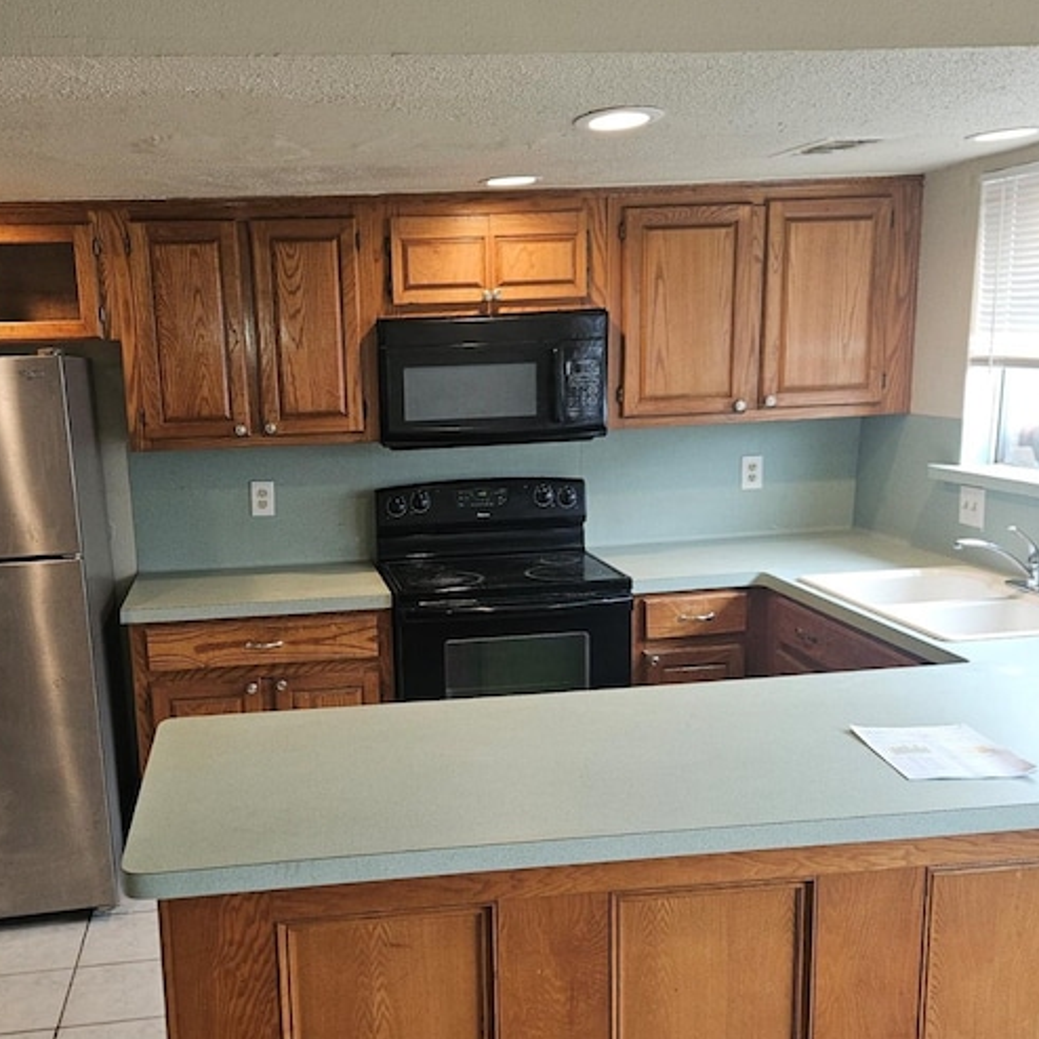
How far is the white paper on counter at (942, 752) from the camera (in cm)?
182.7
